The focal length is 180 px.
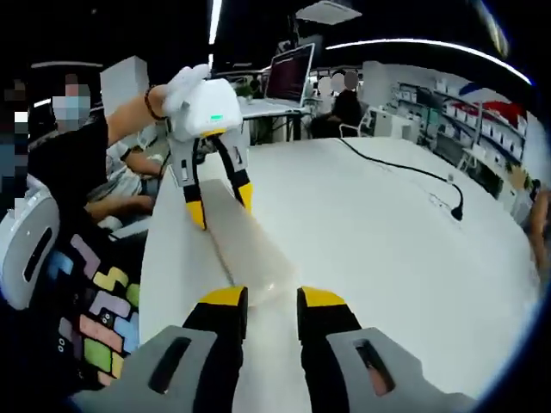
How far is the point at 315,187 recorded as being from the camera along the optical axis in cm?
35.0

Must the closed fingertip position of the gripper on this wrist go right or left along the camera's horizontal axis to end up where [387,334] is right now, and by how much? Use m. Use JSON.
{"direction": "right", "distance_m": 0.107}

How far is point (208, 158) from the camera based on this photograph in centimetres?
49.7

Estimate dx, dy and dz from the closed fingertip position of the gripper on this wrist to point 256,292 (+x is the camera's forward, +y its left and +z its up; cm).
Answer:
(2.4, 2.7, -2.3)

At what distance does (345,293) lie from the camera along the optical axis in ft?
0.562

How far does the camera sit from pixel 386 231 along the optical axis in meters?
0.243

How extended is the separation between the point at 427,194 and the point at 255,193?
420 millimetres

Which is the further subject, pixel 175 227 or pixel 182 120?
pixel 175 227

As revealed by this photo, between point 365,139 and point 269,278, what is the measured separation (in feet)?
2.508

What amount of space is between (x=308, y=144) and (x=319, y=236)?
0.419 metres

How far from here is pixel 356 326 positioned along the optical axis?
0.207 ft

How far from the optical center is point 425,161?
0.538 m

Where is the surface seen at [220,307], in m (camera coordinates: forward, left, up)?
(0.081, 0.027, -0.052)

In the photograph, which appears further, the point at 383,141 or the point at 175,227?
the point at 383,141

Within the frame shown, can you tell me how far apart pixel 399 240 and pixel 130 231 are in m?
0.580

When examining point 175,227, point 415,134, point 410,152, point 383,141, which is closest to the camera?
point 175,227

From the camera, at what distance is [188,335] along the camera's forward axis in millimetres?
52

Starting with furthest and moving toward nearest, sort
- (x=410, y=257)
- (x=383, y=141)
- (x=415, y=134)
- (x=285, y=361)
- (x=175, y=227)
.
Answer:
1. (x=415, y=134)
2. (x=383, y=141)
3. (x=175, y=227)
4. (x=410, y=257)
5. (x=285, y=361)

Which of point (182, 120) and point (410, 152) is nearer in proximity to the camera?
point (182, 120)

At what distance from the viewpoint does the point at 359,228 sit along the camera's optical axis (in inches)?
9.92

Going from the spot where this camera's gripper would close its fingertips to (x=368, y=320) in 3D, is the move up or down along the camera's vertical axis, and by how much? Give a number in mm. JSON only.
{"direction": "down", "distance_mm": 62}

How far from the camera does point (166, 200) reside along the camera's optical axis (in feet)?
1.058

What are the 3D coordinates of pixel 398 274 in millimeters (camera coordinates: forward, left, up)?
(180, -160, -87)

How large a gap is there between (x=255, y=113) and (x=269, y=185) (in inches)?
10.63

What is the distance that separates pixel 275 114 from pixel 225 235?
0.436 m

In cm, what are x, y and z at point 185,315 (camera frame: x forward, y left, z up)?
(14.9, 9.2, -11.3)

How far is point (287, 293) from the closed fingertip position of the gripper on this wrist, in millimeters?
61
